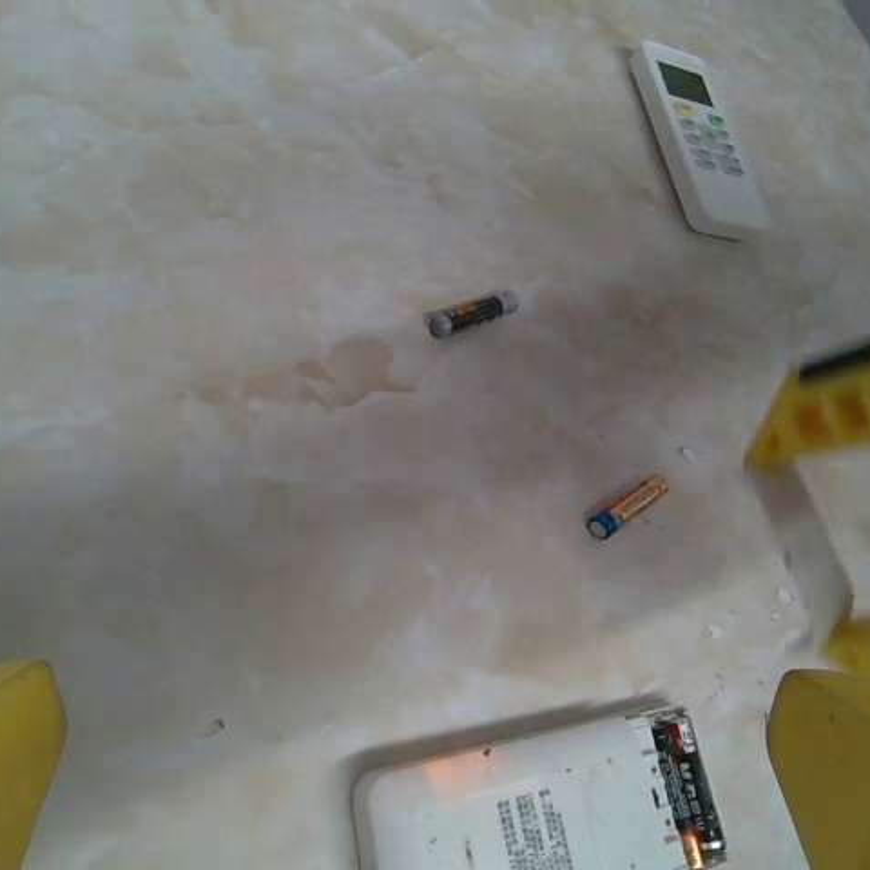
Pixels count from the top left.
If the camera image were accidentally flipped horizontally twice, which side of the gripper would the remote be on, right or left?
Right
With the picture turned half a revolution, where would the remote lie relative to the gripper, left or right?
Left
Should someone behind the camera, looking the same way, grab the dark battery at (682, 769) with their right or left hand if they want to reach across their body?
Left
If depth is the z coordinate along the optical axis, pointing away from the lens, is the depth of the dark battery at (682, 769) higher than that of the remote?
No
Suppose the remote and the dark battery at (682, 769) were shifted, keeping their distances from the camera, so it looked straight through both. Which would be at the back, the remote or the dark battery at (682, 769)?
The remote
